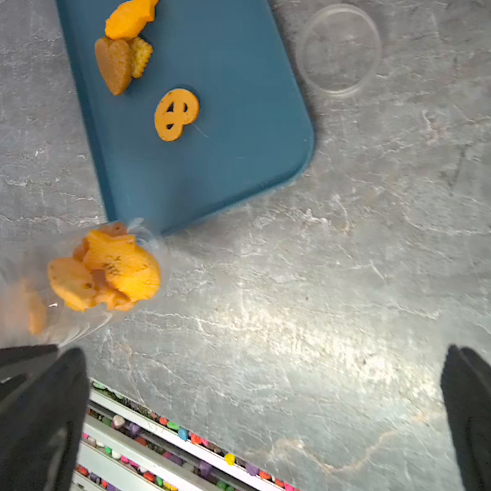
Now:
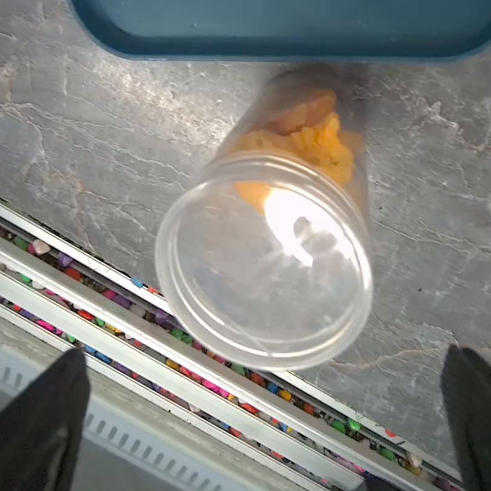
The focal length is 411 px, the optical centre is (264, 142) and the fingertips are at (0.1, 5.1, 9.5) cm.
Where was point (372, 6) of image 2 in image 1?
[250, 170]
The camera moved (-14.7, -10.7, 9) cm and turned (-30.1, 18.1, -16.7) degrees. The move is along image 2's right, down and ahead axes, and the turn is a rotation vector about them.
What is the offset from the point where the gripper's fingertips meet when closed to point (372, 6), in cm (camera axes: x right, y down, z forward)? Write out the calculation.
Match in image 1: (250, 170)
Lens distortion: small
With the camera's turn undone = (250, 170) rotated by (30.1, -18.1, 16.7) degrees = (130, -94)
Parallax in x = 130 - 372 = -242 px
Pixels from centre = 130 - 264 = -134 px
Depth = (focal length × move right - pixels from centre × move ahead) / parallax = (411 × (-14.7) - (-134) × 9) / (-242) = (-6041.7 - (-1206)) / (-242) = -4835.7 / (-242) = 20.0 cm
Right of the camera ≈ 5.2 cm
Down from the camera ≈ -6.1 cm
From the fingertips = (right, down, depth) - fingertips = (5.2, -6.1, 20.0) - (0.1, 5.1, 9.5) = (5.1, -11.2, 10.5) cm
Is that point where the fingertips would close? no
